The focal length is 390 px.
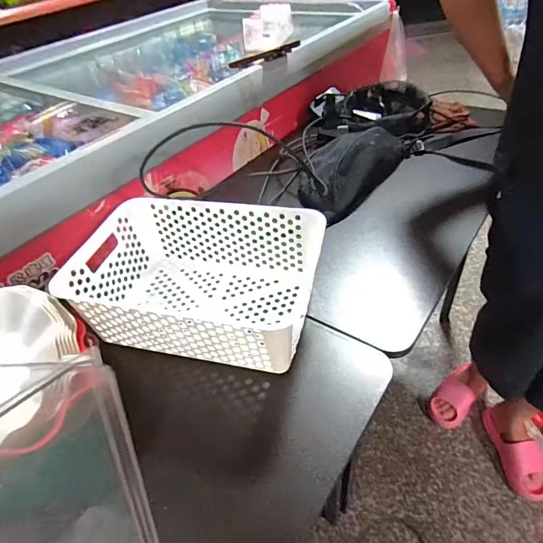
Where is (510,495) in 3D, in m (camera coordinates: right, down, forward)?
(0.614, 0.575, 0.994)

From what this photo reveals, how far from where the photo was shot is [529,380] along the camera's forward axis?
33.60 inches

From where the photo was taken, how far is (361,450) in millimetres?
1108

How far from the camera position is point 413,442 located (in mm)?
1116

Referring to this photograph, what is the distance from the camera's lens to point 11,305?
0.46 meters

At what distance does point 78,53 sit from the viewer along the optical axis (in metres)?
1.25

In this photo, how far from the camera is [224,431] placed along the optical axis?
0.44 meters

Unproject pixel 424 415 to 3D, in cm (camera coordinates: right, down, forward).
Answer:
(46.6, 43.8, 117.9)

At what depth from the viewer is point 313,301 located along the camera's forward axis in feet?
1.89

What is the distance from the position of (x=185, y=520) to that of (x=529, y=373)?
2.600 feet

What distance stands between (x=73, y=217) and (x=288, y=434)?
472mm

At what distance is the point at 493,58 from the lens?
62.7 cm

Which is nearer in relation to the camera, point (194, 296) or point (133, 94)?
point (194, 296)

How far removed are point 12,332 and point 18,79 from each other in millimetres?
929

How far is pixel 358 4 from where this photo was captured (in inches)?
47.70

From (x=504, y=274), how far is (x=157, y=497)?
0.70 metres

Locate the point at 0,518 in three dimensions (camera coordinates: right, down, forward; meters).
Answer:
(-0.240, 0.219, 0.347)

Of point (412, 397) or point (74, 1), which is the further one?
point (74, 1)

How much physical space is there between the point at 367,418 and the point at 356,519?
73.1 centimetres

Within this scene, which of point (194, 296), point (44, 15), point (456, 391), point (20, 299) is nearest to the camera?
point (20, 299)

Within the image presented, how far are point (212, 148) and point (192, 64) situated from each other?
2.145ft

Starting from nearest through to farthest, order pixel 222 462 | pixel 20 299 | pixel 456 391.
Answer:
pixel 222 462 → pixel 20 299 → pixel 456 391
